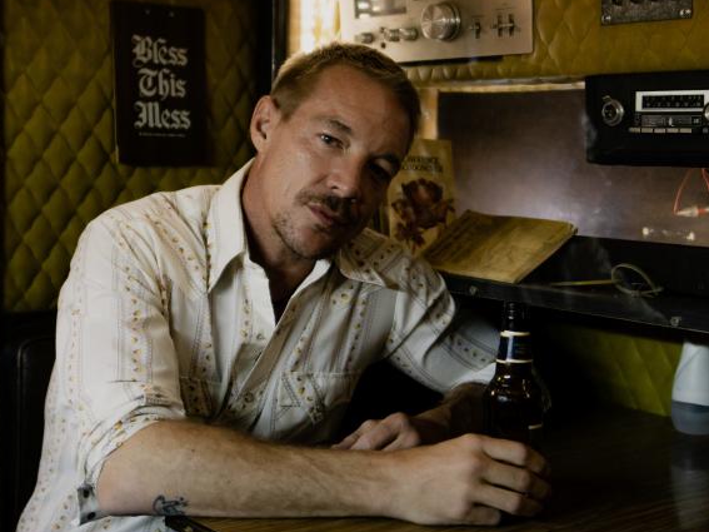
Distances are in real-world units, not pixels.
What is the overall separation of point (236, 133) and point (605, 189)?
3.07 ft

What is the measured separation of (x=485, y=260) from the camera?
2.16m

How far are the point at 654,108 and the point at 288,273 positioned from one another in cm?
76

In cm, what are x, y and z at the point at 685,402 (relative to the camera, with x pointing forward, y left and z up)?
(203, -65, -27)

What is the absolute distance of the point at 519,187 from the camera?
8.44ft

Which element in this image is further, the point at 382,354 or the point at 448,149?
the point at 448,149

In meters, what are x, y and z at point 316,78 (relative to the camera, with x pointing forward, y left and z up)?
(1.85, 0.07, 0.33)

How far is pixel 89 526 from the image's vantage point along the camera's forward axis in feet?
5.56

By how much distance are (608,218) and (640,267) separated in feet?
1.09

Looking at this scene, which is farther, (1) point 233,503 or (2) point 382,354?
(2) point 382,354

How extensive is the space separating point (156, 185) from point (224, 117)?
259mm

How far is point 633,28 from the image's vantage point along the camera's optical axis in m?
2.05

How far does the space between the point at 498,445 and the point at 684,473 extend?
0.49 metres

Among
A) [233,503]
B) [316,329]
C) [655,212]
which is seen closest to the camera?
[233,503]

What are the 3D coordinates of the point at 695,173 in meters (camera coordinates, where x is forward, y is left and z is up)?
(2.21, -0.73, 0.20)

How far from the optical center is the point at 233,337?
181 cm

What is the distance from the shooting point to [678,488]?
165 cm

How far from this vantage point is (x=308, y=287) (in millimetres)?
1854

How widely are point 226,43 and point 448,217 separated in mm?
730

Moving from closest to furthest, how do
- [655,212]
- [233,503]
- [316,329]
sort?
[233,503]
[316,329]
[655,212]

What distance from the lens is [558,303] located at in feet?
6.47

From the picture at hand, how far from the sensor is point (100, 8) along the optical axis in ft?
7.96
